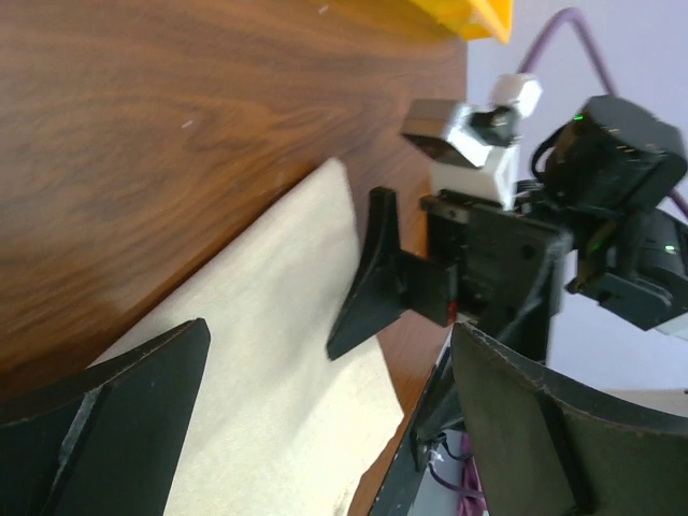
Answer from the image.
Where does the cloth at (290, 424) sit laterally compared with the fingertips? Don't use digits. Left by twenty-eight millimetres.
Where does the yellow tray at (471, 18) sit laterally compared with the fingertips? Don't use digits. Right by one hundred forty-two millimetres.
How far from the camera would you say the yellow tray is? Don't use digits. Four hundred fifty-one millimetres.
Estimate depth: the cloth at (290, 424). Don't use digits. Two hundred fifty-one millimetres.
